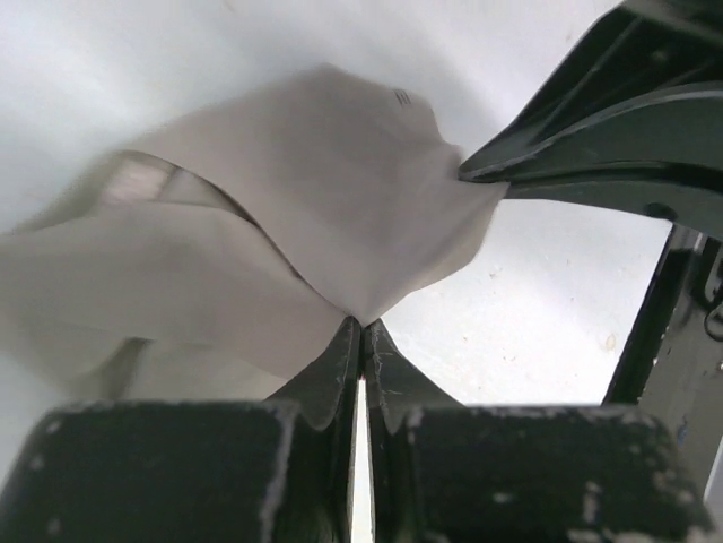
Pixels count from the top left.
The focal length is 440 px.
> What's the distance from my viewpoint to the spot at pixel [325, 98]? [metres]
That's 0.202 m.
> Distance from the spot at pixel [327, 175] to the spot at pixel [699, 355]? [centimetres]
Close to 34.4 cm.
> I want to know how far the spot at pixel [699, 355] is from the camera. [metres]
Depth: 0.352 m.
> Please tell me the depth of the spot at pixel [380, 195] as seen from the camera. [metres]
Looks like 0.194 m.
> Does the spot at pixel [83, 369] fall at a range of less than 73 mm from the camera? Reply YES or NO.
NO
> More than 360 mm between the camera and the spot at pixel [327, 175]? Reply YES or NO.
NO
